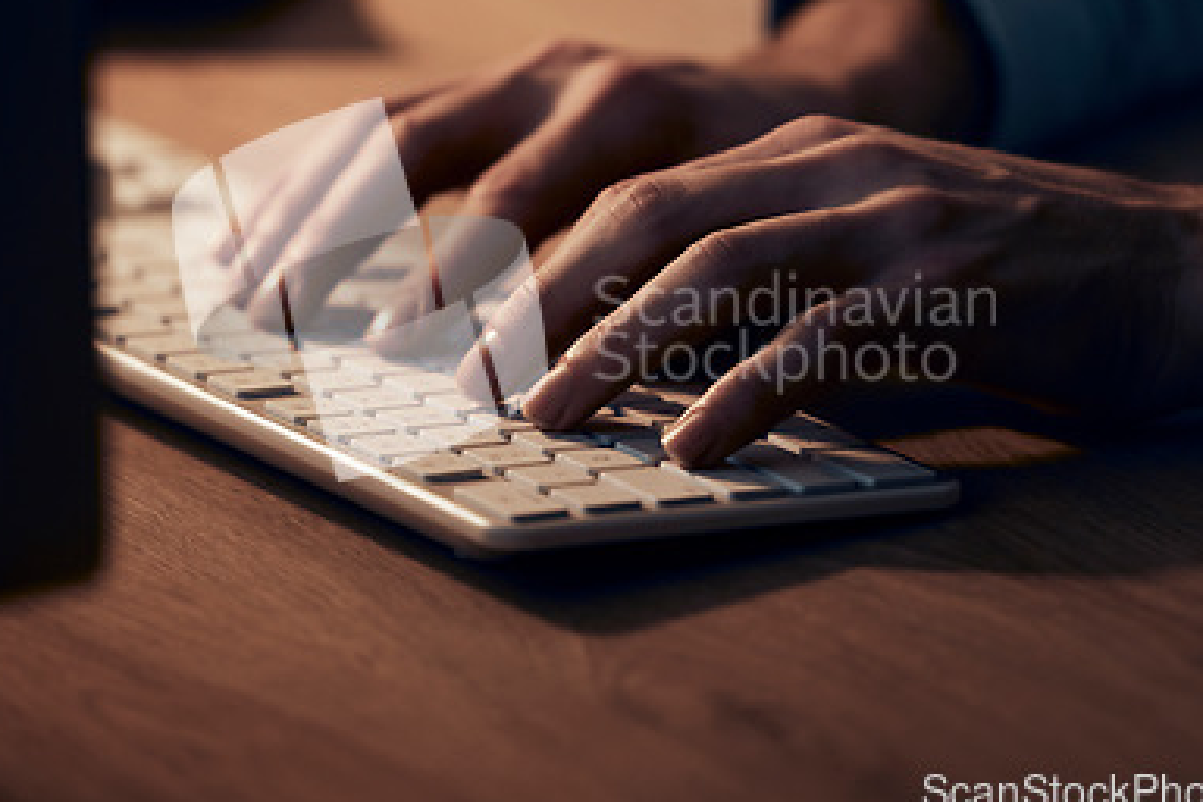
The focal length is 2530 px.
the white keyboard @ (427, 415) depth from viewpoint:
625 mm
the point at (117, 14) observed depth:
1094 mm
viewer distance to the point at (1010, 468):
647 mm
